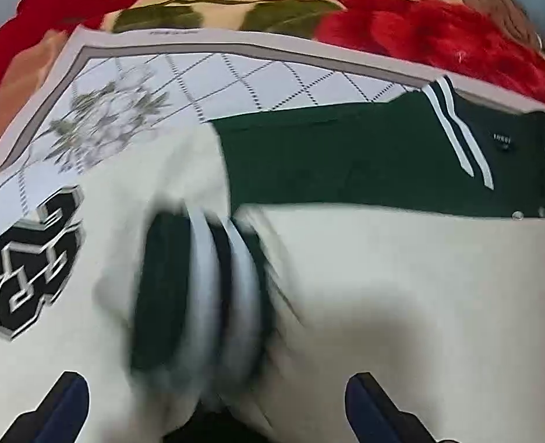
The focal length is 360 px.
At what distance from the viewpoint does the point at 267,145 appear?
0.264 meters

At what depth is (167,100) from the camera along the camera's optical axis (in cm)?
30.4

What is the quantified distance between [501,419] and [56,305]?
29.0 cm

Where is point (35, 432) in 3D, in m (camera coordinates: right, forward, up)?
(-0.055, 0.059, -0.049)

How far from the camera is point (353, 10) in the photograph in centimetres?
41.9

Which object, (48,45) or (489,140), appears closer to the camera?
(489,140)

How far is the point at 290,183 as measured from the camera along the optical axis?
0.795 feet

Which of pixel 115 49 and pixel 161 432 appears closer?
pixel 161 432

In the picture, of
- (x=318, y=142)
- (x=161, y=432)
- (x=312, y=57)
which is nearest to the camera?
(x=161, y=432)

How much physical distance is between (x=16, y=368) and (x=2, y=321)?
0.125 feet

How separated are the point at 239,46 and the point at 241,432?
1.180 feet

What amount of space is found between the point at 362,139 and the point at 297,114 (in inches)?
2.25

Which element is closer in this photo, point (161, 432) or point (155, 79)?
point (161, 432)

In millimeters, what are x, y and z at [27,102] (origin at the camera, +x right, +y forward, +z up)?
(-263, 312, 147)

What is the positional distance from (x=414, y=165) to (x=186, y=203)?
17.6cm

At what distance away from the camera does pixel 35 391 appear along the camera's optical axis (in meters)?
0.161

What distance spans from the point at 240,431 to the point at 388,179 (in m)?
0.197

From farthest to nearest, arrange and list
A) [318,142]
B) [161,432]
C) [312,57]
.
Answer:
[312,57]
[318,142]
[161,432]

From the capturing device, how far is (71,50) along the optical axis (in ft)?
1.176

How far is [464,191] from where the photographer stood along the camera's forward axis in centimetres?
25.3

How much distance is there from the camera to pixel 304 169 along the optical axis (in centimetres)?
25.1

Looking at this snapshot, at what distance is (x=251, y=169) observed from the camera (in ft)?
0.812

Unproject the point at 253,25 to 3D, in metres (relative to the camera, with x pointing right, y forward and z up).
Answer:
(-0.013, 0.380, 0.237)
